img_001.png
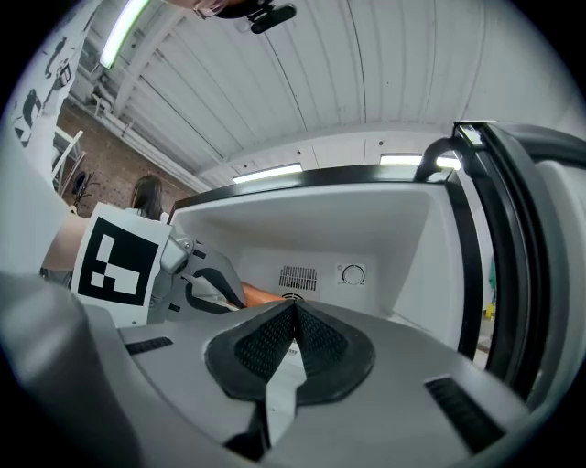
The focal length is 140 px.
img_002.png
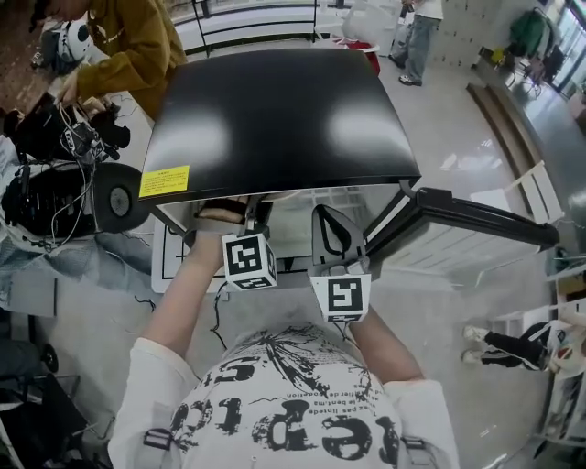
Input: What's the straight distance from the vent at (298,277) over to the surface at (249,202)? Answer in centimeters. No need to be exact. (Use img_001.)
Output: 22 cm.
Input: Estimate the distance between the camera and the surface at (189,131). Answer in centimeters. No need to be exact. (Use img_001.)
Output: 154 cm.
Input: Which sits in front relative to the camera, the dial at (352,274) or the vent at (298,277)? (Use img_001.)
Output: The dial.
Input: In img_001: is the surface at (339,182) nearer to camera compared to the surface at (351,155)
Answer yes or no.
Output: Yes.
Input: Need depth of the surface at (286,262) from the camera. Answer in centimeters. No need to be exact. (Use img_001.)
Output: 33 cm.
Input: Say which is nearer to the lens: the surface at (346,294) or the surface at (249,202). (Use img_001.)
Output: The surface at (249,202).
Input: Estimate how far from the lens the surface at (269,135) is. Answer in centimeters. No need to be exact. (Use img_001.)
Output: 167 cm.
